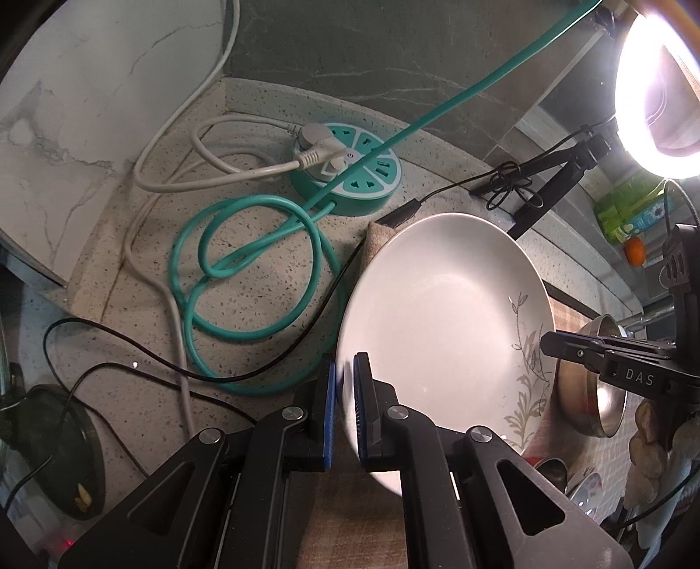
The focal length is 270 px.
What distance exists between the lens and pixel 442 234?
0.154 m

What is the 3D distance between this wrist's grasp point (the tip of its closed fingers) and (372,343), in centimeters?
1.9

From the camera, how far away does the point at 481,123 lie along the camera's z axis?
0.244 meters

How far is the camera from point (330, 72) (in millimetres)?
227

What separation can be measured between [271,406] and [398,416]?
5.39 inches

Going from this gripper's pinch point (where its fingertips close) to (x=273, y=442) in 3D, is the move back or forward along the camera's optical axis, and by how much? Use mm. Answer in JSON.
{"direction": "back", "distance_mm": 68}

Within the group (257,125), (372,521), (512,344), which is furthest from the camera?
(257,125)

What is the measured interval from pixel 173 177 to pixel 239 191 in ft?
0.254

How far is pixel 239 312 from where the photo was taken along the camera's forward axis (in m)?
0.199

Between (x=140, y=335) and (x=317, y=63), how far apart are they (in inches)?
12.58

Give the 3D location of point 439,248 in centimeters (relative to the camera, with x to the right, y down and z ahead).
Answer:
(5.8, -2.6, 15.9)

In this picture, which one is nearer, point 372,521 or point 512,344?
point 372,521

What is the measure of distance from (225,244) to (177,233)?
0.050 meters

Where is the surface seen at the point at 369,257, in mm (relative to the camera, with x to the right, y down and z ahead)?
(18, -26, 203)

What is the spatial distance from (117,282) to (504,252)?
31.3cm

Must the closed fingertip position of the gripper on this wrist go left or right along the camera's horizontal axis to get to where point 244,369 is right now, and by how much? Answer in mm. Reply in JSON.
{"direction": "left", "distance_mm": 75}

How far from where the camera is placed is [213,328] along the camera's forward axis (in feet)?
0.601

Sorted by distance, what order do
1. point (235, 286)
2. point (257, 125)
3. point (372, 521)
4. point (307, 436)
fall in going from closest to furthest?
point (307, 436), point (372, 521), point (235, 286), point (257, 125)

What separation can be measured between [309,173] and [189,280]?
0.458 feet

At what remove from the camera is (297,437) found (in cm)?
7.0

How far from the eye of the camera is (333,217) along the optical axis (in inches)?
9.93

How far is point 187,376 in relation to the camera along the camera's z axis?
0.163 meters

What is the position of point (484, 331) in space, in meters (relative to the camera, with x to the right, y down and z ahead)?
(0.099, 0.029, 0.172)

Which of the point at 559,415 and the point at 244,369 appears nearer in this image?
the point at 244,369

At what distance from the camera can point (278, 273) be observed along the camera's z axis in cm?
21.9

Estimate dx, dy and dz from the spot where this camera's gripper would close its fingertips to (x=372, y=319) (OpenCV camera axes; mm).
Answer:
(15, -19, 11)

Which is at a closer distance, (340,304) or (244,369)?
(244,369)
